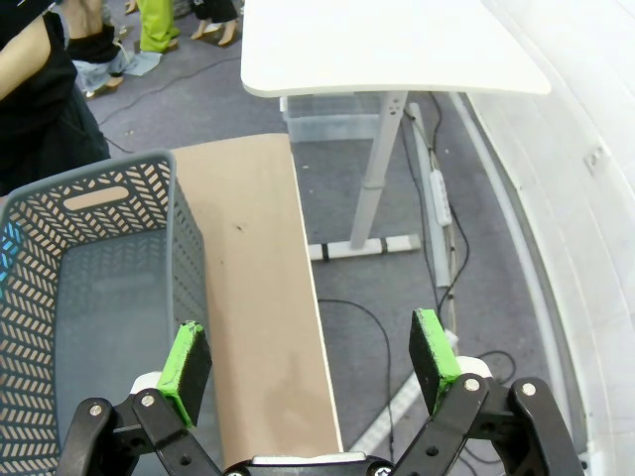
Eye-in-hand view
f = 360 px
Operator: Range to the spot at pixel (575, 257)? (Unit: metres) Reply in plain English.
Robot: The distance from the camera to the spot at pixel (575, 257) is 0.94 metres.
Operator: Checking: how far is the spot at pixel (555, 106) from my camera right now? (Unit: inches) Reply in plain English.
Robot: The range from the camera to the spot at pixel (555, 106) is 37 inches.
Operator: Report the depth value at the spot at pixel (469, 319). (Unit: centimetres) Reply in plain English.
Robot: The camera is separated from the spot at pixel (469, 319) by 109 centimetres.
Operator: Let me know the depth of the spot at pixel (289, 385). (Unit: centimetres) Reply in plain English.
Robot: From the viewpoint of this photo, the spot at pixel (289, 385) is 35 centimetres away.
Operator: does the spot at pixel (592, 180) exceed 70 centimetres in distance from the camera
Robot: yes
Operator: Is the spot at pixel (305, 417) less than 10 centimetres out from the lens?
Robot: no
